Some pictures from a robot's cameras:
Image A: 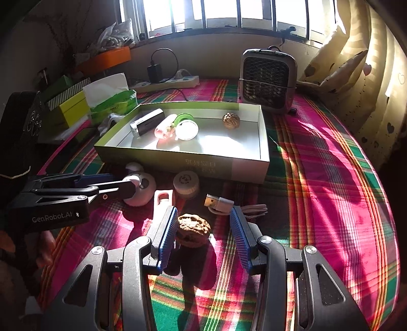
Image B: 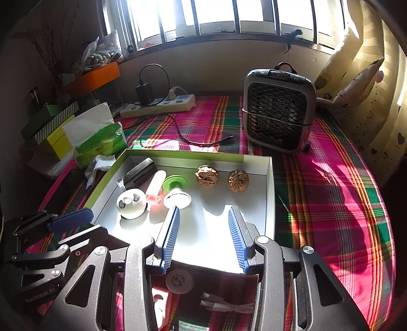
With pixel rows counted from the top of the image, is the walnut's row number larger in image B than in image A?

Yes

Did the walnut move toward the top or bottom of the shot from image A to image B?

Bottom

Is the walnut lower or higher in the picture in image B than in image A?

Lower

